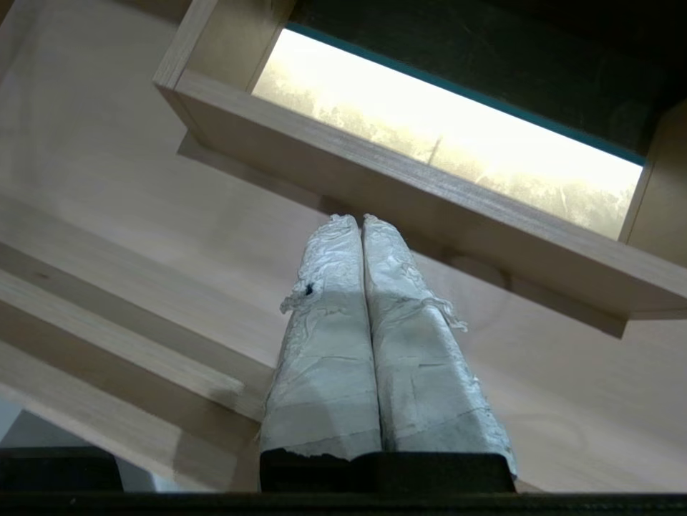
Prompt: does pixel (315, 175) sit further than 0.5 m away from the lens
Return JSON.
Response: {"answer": false}

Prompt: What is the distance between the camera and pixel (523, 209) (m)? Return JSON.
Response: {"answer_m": 0.291}

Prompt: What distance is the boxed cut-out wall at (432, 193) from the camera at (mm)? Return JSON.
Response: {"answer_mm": 293}

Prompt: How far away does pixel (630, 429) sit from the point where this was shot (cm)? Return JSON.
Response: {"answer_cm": 37.3}

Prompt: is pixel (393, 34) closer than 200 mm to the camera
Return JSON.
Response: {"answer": false}

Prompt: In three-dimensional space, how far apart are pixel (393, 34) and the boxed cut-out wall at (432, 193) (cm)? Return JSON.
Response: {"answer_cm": 20.1}

